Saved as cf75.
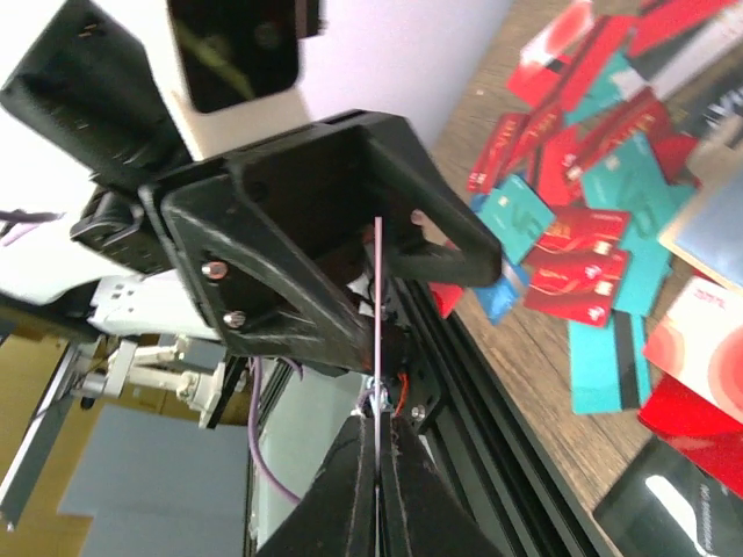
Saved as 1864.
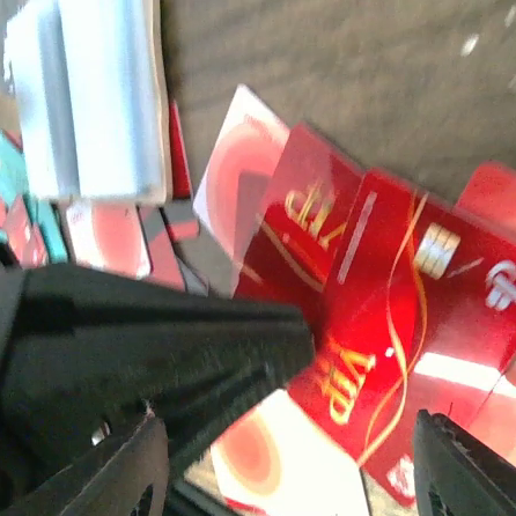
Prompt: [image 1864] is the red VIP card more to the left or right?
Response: right

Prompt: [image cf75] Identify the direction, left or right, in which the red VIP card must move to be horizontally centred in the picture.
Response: left

